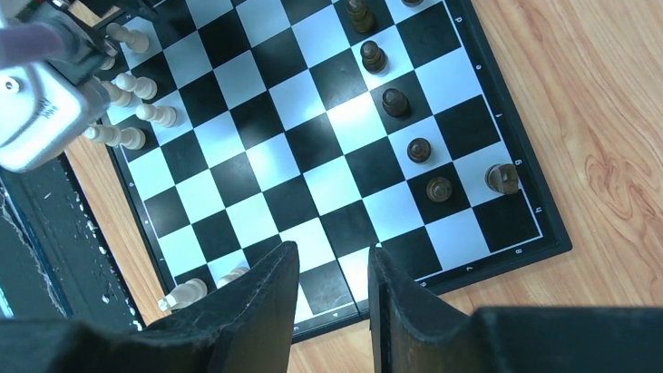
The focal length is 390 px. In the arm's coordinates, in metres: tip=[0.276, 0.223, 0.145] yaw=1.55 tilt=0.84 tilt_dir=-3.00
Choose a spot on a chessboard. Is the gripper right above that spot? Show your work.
Chessboard: at (279, 164)
Where the gripper would land: (371, 224)
Gap right in the picture ≈ -0.064 m
Gap up in the picture ≈ 0.041 m
Picture right, in the arm's axes = (cos(yaw), sin(yaw)) = (cos(1.55), sin(1.55)) = (0.021, 1.000)
Picture up, in the arm's axes = (-sin(yaw), cos(yaw)) = (-1.000, 0.021)
Move = gap right * picture right + gap up * picture up = -0.064 * (0.021, 1.000) + 0.041 * (-1.000, 0.021) = (-0.042, -0.063) m
New position = tip + move = (0.276, 0.223) + (-0.042, -0.063) = (0.234, 0.160) m
Distance to move = sqrt((-0.042)^2 + (-0.063)^2) = 0.076 m
Lined up (within 0.02 m)? 0.076 >= 0.02, so no
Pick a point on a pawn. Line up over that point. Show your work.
Pawn: at (157, 114)
Where the gripper would land: (371, 224)
Gap right in the picture ≈ -0.150 m
Gap up in the picture ≈ 0.077 m
Picture right, in the arm's axes = (cos(yaw), sin(yaw)) = (cos(1.55), sin(1.55)) = (0.021, 1.000)
Picture up, in the arm's axes = (-sin(yaw), cos(yaw)) = (-1.000, 0.021)
Move = gap right * picture right + gap up * picture up = -0.150 * (0.021, 1.000) + 0.077 * (-1.000, 0.021) = (-0.080, -0.148) m
New position = tip + move = (0.276, 0.223) + (-0.080, -0.148) = (0.196, 0.075) m
Distance to move = sqrt((-0.080)^2 + (-0.148)^2) = 0.168 m
Lined up to begin with (within 0.02 m)? 0.168 >= 0.02, so no
